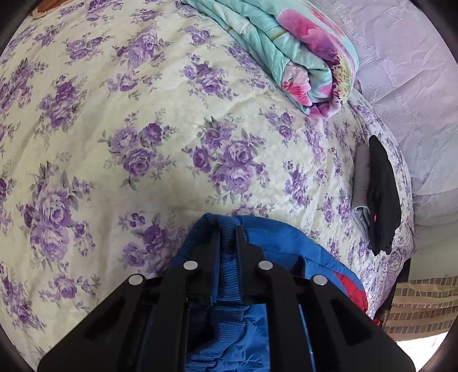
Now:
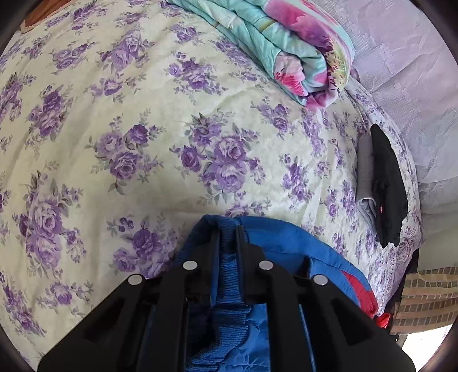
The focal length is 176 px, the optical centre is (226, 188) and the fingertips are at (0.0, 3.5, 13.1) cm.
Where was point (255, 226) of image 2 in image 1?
[254, 226]
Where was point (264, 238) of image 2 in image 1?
[262, 238]
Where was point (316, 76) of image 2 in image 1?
[322, 87]
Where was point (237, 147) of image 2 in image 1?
[245, 152]
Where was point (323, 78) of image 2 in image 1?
[327, 90]
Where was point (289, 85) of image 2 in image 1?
[295, 95]
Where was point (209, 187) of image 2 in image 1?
[218, 187]
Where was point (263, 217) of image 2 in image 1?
[266, 218]
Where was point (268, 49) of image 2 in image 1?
[278, 59]
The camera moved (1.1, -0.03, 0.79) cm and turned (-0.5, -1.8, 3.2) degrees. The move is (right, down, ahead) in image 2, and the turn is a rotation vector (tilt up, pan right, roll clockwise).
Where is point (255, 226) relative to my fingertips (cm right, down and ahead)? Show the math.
Same point in image 1: (254, 226)
Lens distortion: small
Without the rotation = (254, 226) rotated by (0.5, 1.8, -3.2) degrees = (262, 223)
Parallax in x = 262 - 255 = 7 px, too small to triangulate
Estimated depth: about 14.0 cm
Right of the camera = (x - centre x) * depth / focal length = (255 - 226) * 14.0 / 176 = 2.3 cm
Down from the camera = (y - centre y) * depth / focal length = (226 - 188) * 14.0 / 176 = 3.0 cm
Offset = (right, down, depth) - fingertips = (2.3, 3.0, 14.0) - (0.0, 3.5, 13.1) = (2.3, -0.5, 0.9) cm
Between the fingers? maybe
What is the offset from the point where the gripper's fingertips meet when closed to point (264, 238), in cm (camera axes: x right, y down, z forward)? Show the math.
Same point in image 1: (262, 238)
Lens distortion: small
Without the rotation = (262, 238) rotated by (0.5, 1.8, -3.2) degrees = (270, 234)
Parallax in x = 270 - 264 = 6 px, too small to triangulate
Estimated depth: about 14.0 cm
Right of the camera: about 3.1 cm
Down from the camera: about 4.2 cm
Offset = (right, down, depth) - fingertips = (3.1, 4.2, 14.0) - (0.0, 3.5, 13.1) = (3.1, 0.7, 0.9) cm
Between the fingers? maybe
